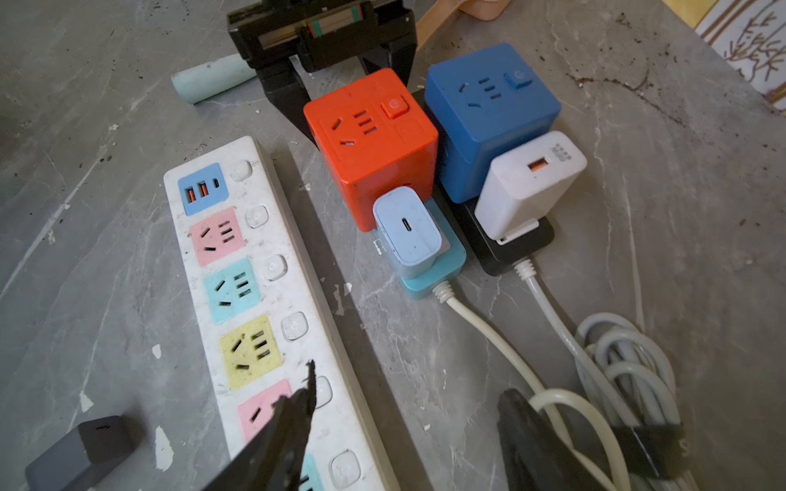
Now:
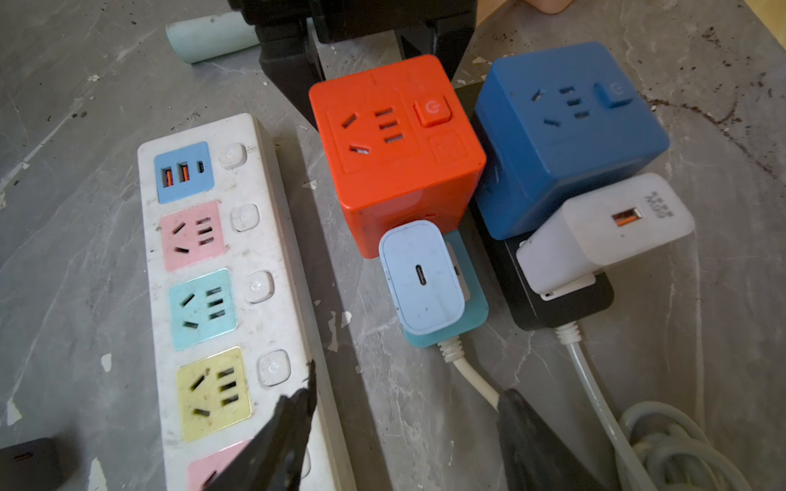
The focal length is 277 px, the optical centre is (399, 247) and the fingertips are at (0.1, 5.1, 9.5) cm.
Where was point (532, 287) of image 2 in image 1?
[489, 235]
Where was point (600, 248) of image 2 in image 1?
[519, 188]
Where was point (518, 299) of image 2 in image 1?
[485, 252]
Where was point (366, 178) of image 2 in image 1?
[355, 160]
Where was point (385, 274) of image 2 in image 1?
[380, 230]
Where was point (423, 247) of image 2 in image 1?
[405, 205]
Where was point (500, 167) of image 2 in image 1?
[447, 144]
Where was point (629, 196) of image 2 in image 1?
[538, 149]
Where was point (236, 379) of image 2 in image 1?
[266, 338]
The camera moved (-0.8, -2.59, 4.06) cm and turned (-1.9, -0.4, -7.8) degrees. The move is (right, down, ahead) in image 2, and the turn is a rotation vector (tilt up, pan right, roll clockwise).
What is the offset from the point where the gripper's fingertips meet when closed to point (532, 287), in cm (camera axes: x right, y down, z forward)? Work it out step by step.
Match in image 1: (489, 235)
Lens distortion: small, but non-square pixels can throw off triangulation
Depth by eye ≈ 15.1 cm
Right of the camera ≈ 7.3 cm
Down from the camera ≈ 2.0 cm
Offset = (right, down, depth) − fingertips = (7.3, 2.0, 15.1) − (0.1, 5.1, 9.5) = (7.2, -3.1, 5.6) cm
If I closed now, would that point be between the fingertips? no
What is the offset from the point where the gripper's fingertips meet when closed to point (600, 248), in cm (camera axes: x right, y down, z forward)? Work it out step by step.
Match in image 1: (519, 188)
Lens distortion: small
With the camera's turn undone = (519, 188) rotated by (1.9, 0.4, 7.8) degrees = (530, 195)
Shift in x = 530 − 600 = -70 px
Pixels from centre = 530 − 399 = 131 px
Depth = (focal length × move right − pixels from centre × move ahead) / shift = (277 × (-0.8) − 131 × 4.06) / (-70) = (-221.6 − 531.86) / (-70) = -753.46 / (-70) = 10.8 cm
Right of the camera = (x − centre x) × depth / focal length = (600 − 399) × 10.8 / 277 = 7.8 cm
Down from the camera = (y − centre y) × depth / focal length = (248 − 247) × 10.8 / 277 = 0.0 cm
Offset = (right, down, depth) − fingertips = (7.8, 0.0, 10.8) − (0.1, 5.1, 9.5) = (7.7, -5.1, 1.3) cm
If I closed now, would that point be between the fingertips? no
